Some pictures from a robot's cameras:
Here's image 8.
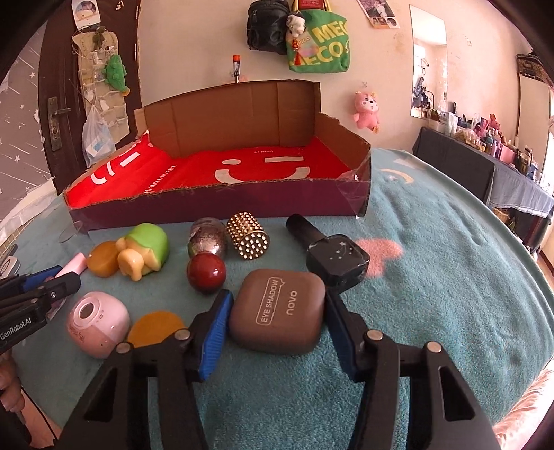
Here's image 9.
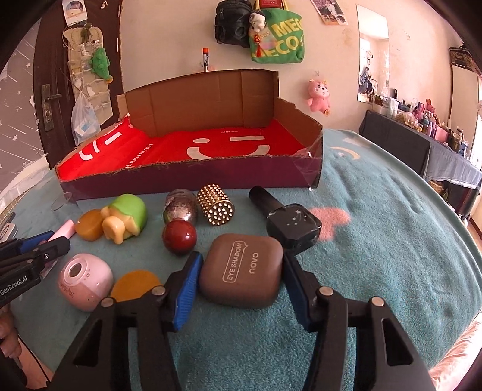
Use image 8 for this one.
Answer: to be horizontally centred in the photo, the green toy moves right.
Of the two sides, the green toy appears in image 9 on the left.
